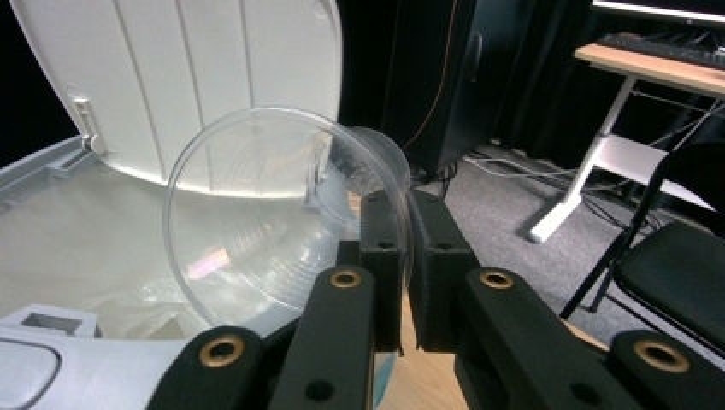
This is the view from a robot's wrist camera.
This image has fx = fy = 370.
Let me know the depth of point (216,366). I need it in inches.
2 inches
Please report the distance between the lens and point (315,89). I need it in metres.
0.20 metres
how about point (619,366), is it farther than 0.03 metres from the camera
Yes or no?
Yes
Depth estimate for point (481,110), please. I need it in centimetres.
188 centimetres
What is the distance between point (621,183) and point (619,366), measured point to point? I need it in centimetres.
206 centimetres
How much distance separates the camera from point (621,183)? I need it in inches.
68 inches
